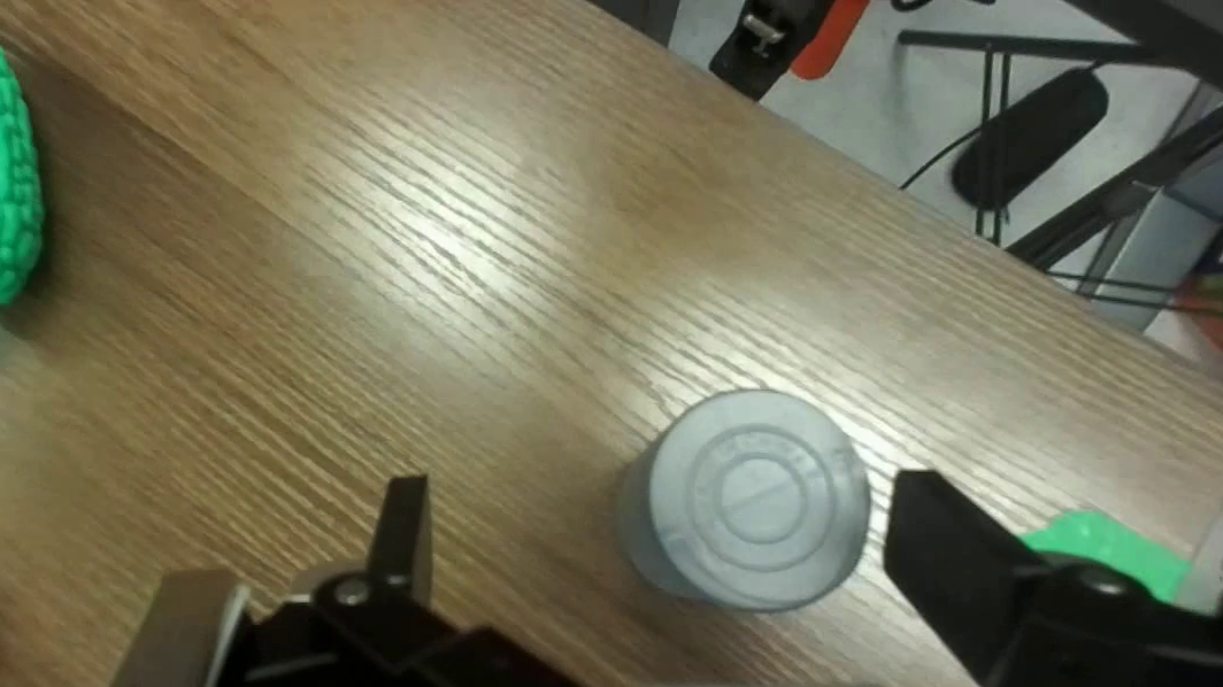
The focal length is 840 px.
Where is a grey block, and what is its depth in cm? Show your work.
Position in the image: (759, 500)
Endpoints: (725, 605), (771, 390)
Size in the image = sqrt((771 - 725)^2 + (605 - 390)^2) = 220 px
Physical size: about 4.5 cm
Distance from the camera = focal length * physical size / size in the image = 840 * 4.5 / 220 = 17.2 cm
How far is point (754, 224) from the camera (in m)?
0.252
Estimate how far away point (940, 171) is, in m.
1.023
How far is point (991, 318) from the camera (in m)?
0.243
